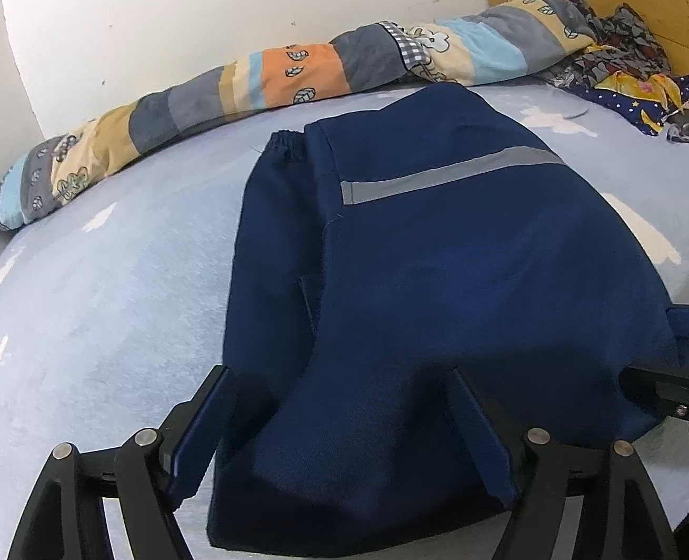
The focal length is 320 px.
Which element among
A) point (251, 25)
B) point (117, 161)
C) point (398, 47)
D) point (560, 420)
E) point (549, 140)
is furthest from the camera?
point (251, 25)

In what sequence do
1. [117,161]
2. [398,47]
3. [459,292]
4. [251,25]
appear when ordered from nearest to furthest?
1. [459,292]
2. [398,47]
3. [117,161]
4. [251,25]

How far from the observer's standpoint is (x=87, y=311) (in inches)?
9.45

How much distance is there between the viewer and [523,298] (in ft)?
0.415

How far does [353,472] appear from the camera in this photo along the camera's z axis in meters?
0.091

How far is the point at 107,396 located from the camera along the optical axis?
169 mm

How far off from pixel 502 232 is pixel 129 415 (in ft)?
0.789

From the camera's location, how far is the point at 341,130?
0.247 metres

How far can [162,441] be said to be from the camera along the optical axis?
6.6cm

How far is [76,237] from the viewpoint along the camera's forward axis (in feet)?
1.261

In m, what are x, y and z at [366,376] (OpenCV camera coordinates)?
(0.008, 0.035, 0.113)

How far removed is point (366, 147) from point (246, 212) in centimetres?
10.0

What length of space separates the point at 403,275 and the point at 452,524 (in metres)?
0.106

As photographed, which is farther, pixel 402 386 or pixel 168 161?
pixel 168 161

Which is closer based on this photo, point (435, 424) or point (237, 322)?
point (435, 424)

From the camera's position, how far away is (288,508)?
0.084 meters

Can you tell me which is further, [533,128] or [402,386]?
[533,128]

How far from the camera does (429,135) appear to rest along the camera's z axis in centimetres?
22.3

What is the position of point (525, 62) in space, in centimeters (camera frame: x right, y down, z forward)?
(39.5, -47.6, 50.6)

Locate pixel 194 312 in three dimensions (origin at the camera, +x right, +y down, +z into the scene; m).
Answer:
(-0.107, 0.023, 0.212)

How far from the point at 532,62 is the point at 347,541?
0.817m

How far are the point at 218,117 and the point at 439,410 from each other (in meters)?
0.679

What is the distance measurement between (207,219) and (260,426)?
0.252 metres
